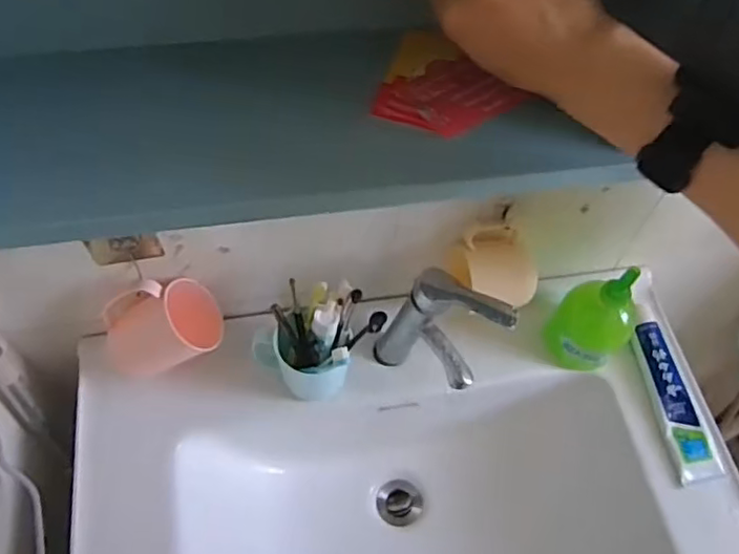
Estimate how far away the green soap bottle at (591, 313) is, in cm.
72.1
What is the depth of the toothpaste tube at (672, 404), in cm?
75.0
